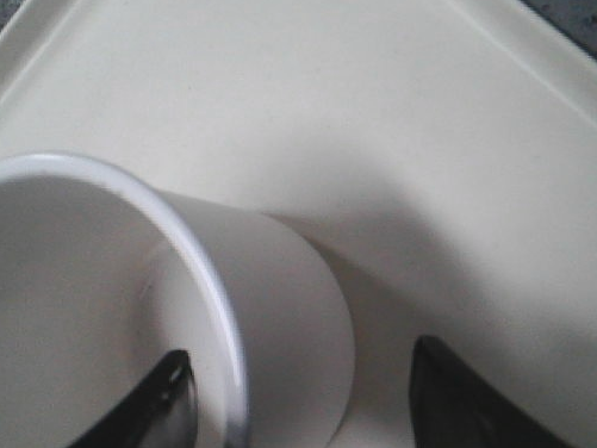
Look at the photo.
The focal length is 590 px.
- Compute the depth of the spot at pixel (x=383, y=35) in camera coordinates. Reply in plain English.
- The estimated depth of the spot at pixel (x=383, y=35) from the camera is 18.4 centimeters.
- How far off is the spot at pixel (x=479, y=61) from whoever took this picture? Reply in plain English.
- The spot at pixel (x=479, y=61) sits 17.3 centimeters from the camera.
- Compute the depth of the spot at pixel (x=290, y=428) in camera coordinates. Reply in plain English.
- The range from the camera to the spot at pixel (x=290, y=428) is 12.5 centimeters.
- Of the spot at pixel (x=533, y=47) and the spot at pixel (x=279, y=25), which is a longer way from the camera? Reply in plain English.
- As for the spot at pixel (x=533, y=47) and the spot at pixel (x=279, y=25), the farther away is the spot at pixel (x=279, y=25).
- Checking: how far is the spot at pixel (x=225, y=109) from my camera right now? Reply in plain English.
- The depth of the spot at pixel (x=225, y=109) is 20.3 centimeters.
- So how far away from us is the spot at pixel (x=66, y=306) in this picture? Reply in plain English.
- The range from the camera to the spot at pixel (x=66, y=306) is 17.7 centimeters.
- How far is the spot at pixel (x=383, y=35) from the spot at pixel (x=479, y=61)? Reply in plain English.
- The 3D distance between the spot at pixel (x=383, y=35) and the spot at pixel (x=479, y=61) comes to 3.1 centimeters.
